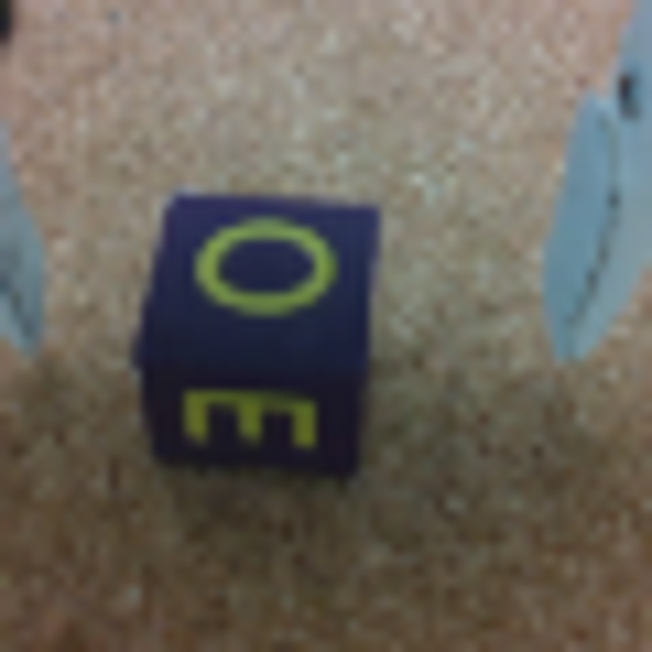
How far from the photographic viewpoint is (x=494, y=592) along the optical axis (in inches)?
7.37

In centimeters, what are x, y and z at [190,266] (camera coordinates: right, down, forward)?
(-2.2, -1.0, 18.3)

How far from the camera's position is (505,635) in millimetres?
183

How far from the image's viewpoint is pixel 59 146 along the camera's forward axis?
9.83 inches

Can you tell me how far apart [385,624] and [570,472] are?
0.043 m

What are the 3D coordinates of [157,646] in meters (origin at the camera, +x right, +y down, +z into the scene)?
(-0.026, 0.050, 0.181)

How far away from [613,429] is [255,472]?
0.065 metres

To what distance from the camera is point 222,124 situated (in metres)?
0.255

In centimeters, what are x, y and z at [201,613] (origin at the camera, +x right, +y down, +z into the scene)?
(-2.0, 4.6, 18.4)

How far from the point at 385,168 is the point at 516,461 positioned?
77mm

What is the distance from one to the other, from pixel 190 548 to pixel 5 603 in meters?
0.030

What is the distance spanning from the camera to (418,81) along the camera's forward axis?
0.870 ft

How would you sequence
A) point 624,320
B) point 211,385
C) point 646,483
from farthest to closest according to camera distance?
point 624,320 → point 646,483 → point 211,385

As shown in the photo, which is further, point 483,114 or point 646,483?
point 483,114

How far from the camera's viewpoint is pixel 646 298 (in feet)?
0.739

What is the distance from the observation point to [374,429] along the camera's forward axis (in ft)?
0.675

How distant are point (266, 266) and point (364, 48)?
10.7cm

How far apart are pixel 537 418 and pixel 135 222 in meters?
0.091

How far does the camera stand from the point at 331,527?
0.636 ft

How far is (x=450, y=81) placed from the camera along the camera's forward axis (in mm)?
265

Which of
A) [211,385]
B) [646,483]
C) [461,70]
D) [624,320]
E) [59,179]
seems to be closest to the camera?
[211,385]

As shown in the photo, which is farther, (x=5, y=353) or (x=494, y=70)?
(x=494, y=70)

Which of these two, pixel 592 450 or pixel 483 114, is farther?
pixel 483 114
